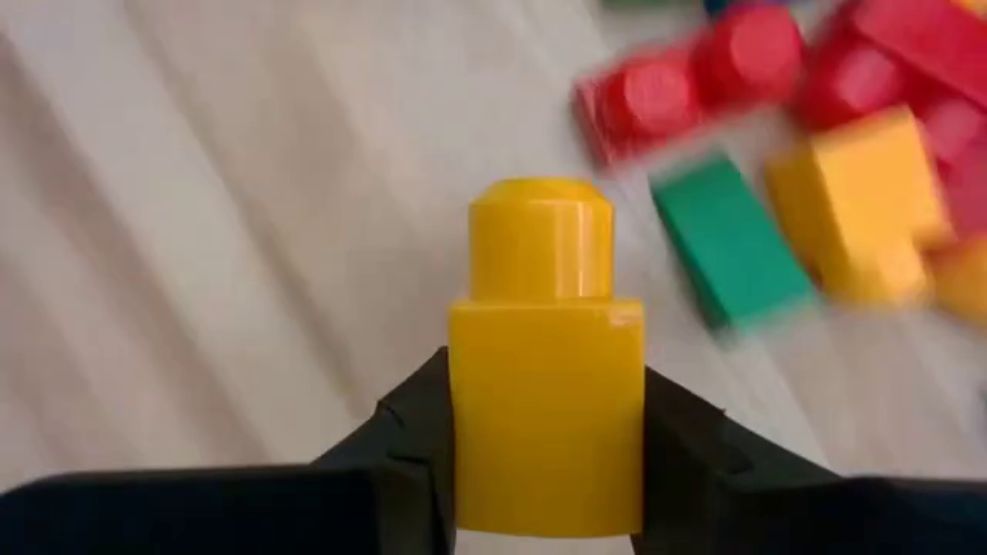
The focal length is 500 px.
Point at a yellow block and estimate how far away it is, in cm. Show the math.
Pixel: (546, 339)
Edge pixels: (451, 357), (642, 357)
Apparent size = 642 - 451 = 191 px
Physical size ≈ 3.0 cm
Depth = focal length × physical size / apparent size = 500 × 3.0 / 191 = 7.9 cm
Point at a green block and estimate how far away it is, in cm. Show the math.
Pixel: (748, 278)
Edge pixels: (700, 166), (763, 315)
Apparent size = √((763 - 700)² + (315 - 166)²) = 162 px
Physical size ≈ 5.3 cm
Depth = focal length × physical size / apparent size = 500 × 5.3 / 162 = 16.4 cm
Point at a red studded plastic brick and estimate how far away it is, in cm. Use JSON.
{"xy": [645, 100], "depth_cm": 14.1}
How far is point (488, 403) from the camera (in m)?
0.08
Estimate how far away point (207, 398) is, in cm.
19.2
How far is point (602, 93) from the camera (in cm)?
15.0
